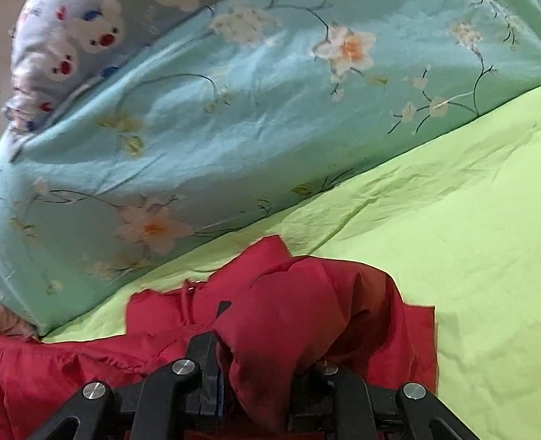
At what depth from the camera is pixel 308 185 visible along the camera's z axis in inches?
13.89

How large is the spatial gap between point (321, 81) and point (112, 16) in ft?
0.845

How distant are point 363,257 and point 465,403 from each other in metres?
0.187

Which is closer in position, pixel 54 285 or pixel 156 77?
pixel 156 77

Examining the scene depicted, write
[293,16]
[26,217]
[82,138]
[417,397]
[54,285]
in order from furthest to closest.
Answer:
[54,285]
[26,217]
[82,138]
[293,16]
[417,397]

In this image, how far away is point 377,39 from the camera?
0.899 ft

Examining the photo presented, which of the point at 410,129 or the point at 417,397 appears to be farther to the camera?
the point at 410,129

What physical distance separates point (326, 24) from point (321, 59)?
4.7 cm

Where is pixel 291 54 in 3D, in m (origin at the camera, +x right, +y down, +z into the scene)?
(0.026, -0.179, 0.285)

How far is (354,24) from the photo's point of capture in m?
0.272

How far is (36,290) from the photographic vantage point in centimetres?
45.9

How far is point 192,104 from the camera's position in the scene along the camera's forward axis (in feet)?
0.991

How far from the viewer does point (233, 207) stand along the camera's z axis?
0.368m

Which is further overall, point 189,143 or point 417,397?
point 189,143

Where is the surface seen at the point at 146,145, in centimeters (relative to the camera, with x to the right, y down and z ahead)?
(-14.4, -9.0, 31.9)

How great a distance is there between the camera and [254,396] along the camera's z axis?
71 millimetres

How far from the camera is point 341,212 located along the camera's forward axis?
1.110ft

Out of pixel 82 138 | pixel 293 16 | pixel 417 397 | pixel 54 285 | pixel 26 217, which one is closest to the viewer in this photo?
pixel 417 397

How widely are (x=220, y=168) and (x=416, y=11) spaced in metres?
0.311

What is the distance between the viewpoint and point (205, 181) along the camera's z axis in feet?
1.092

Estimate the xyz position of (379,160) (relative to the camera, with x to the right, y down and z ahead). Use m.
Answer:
(0.131, -0.071, 0.334)

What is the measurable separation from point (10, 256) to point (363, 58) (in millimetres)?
653

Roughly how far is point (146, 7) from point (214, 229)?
304 millimetres
